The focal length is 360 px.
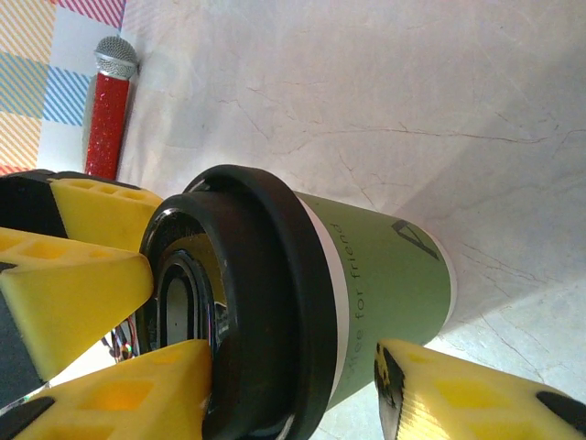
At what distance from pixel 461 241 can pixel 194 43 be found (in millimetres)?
326

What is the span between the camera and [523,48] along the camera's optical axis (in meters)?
0.15

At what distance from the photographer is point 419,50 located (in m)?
0.18

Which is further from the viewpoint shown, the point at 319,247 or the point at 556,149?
the point at 556,149

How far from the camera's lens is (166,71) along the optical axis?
0.41 metres

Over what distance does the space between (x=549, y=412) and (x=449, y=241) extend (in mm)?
118

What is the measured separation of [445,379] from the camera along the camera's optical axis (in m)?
0.07

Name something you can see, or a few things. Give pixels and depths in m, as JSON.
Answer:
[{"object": "round black lid", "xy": [266, 303], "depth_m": 0.082}, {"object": "red microphone", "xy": [111, 114], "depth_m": 0.481}]

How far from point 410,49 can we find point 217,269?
0.523 feet

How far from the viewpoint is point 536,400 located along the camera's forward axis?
61 millimetres

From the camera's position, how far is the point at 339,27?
0.22 meters

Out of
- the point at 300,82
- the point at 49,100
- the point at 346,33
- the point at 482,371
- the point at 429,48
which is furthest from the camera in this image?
the point at 49,100

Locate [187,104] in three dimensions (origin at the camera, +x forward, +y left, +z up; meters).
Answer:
(0.371, 0.105, 0.120)

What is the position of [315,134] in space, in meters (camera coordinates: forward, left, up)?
(0.235, -0.017, 0.057)

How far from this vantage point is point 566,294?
0.443 ft

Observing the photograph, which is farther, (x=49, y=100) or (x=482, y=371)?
(x=49, y=100)

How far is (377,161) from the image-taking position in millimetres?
199

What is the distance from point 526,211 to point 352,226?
8.2cm
